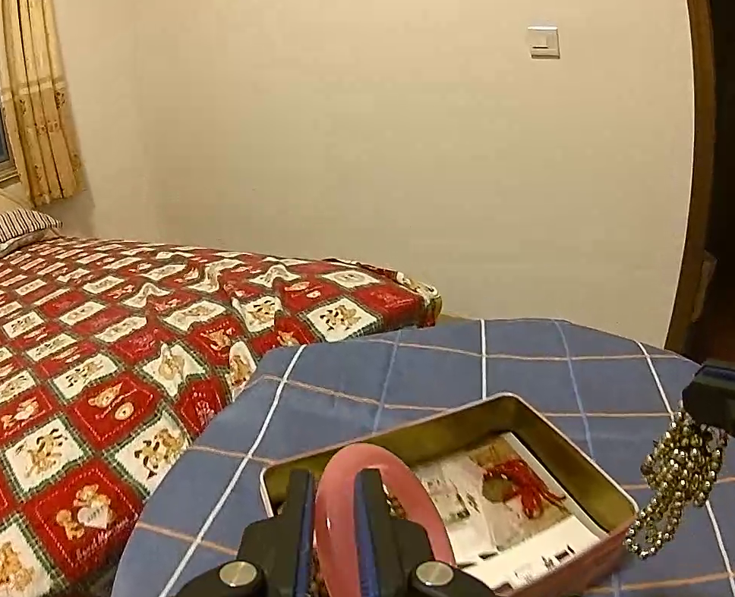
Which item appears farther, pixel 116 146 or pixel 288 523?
pixel 116 146

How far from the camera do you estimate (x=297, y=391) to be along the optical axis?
0.412 m

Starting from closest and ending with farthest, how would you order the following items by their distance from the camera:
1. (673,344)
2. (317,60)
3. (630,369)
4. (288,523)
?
(288,523) < (630,369) < (673,344) < (317,60)

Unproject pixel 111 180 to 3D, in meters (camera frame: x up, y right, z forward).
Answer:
(0.669, -1.328, 2.156)

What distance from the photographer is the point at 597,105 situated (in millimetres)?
1146

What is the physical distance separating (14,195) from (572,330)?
224.6 centimetres

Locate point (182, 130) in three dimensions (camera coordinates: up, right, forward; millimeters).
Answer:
(855, -885, 2080)

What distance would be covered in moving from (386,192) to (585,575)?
1.536 m

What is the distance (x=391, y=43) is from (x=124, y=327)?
50.35 inches

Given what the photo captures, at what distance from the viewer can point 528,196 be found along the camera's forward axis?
1376mm

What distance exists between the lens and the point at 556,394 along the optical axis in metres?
0.408

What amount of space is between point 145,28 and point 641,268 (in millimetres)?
2459

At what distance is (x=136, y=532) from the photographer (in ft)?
0.898

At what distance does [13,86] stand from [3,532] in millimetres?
2173

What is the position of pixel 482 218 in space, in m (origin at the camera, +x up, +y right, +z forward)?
(0.266, 0.377, 1.490)

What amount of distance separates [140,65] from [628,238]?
7.794 feet

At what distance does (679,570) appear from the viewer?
0.712 feet

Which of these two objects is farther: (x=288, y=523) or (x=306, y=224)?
(x=306, y=224)

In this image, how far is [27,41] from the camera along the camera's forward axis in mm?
1500

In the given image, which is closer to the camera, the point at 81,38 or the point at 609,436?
the point at 609,436

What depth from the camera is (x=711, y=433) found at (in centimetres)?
14.1

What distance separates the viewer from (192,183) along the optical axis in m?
2.186

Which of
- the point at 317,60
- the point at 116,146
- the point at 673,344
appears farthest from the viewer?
the point at 116,146
